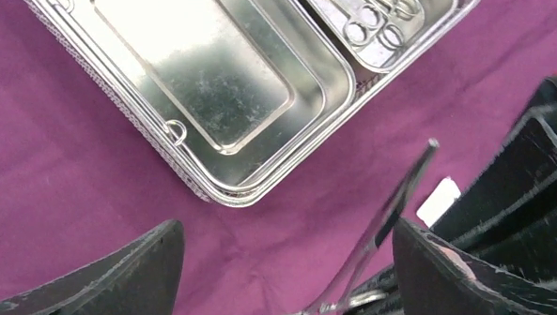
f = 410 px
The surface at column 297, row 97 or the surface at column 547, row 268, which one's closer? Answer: The surface at column 547, row 268, it seems.
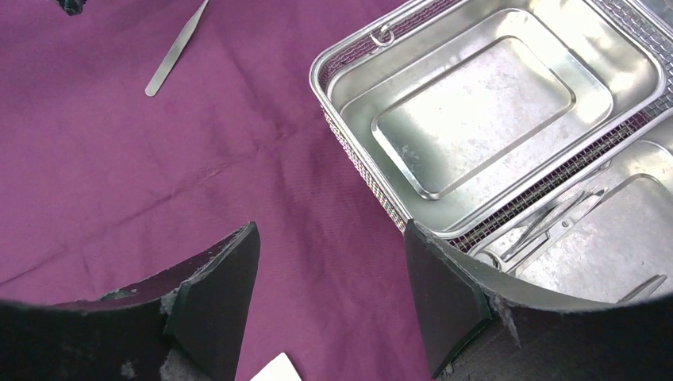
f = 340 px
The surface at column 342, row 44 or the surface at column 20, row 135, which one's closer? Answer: The surface at column 342, row 44, it seems.
